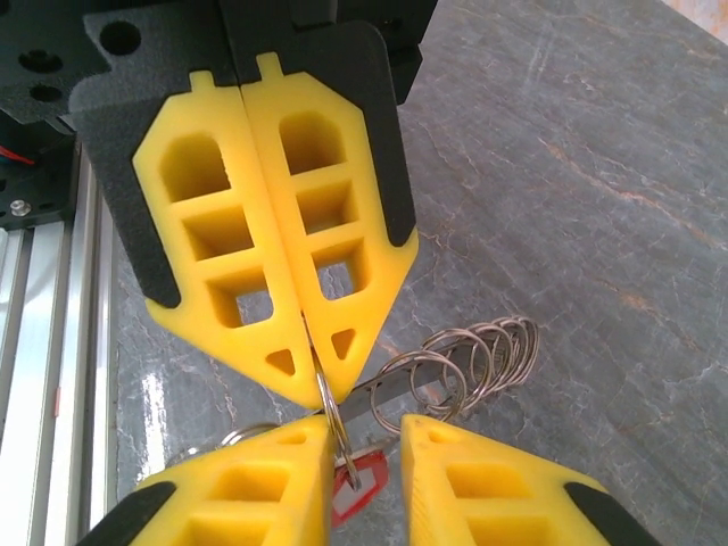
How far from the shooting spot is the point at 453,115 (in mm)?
448

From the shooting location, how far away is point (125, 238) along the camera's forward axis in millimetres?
76

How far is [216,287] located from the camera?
0.085m

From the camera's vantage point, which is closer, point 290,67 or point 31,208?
point 290,67

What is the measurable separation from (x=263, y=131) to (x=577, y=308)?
299mm

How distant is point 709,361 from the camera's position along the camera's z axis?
29.6 centimetres

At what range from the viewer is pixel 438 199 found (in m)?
0.379

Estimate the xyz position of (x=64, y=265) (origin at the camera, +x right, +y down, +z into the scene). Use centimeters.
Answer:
(-23.1, -0.3, 33.5)

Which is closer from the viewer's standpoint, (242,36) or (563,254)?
(242,36)

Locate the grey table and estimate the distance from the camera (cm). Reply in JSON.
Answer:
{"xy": [592, 171], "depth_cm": 40.3}

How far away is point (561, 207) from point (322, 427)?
34.9 centimetres

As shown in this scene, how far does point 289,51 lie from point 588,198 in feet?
1.207

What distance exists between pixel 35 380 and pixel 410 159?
1.081 feet

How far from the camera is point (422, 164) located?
405 millimetres

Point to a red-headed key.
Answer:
(362, 476)

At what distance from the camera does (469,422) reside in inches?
10.66

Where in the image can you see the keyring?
(484,347)

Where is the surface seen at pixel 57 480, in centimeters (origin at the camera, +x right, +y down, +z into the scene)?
(-17.6, 12.0, 24.9)

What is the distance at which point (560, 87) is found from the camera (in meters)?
0.480

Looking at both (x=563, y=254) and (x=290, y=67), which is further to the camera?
(x=563, y=254)
